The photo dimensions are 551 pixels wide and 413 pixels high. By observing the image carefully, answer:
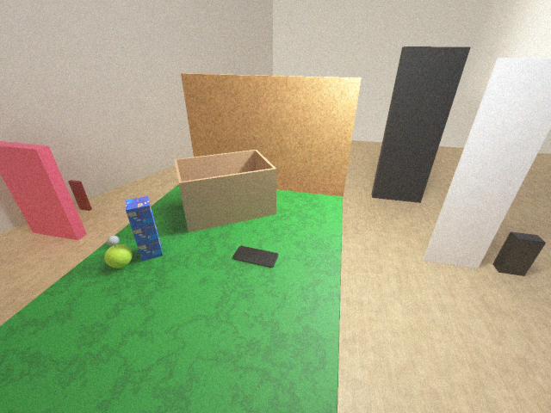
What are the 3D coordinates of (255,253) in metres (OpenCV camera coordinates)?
(-0.072, 0.168, 0.957)

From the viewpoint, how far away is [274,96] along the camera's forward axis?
4.387 ft

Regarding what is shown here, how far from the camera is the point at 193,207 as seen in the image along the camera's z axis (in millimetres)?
1033

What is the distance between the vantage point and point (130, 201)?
86.8 centimetres

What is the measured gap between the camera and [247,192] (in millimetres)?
1091

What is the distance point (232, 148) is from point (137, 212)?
0.791 metres

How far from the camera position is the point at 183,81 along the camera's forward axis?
1400 millimetres

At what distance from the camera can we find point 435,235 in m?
2.095

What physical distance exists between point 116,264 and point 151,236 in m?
0.135

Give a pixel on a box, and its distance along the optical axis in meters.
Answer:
[144, 227], 0.876 meters

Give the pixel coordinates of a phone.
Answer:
[256, 256]

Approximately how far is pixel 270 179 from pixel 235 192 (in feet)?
0.507

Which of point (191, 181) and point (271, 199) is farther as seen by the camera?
point (271, 199)

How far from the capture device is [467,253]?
2.108 metres

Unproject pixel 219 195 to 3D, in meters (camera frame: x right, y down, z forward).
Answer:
(-0.218, -0.042, 1.051)

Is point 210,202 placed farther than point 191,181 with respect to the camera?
Yes

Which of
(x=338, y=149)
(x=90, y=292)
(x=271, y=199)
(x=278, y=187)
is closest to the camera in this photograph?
(x=90, y=292)

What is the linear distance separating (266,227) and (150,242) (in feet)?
1.439

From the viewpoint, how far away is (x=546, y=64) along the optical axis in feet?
4.776
